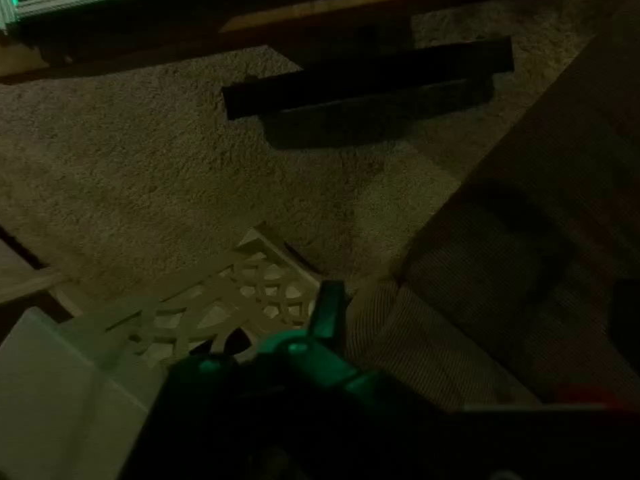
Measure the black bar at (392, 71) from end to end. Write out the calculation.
True size ~ 61.2 cm
Edge pixels: (224, 100), (511, 51)
Size in pixels = sqrt((511 - 224)**2 + (100 - 51)**2) = 291 px
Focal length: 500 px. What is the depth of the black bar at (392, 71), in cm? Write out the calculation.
Distance = focal length * true size / size in pixels = 500 * 61.2 / 291 = 105.2 cm
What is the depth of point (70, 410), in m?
0.517
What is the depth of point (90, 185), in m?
1.263
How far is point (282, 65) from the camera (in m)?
1.147
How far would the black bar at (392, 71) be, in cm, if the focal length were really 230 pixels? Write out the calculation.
Distance = focal length * true size / size in pixels = 230 * 61.2 / 291 = 48.4 cm
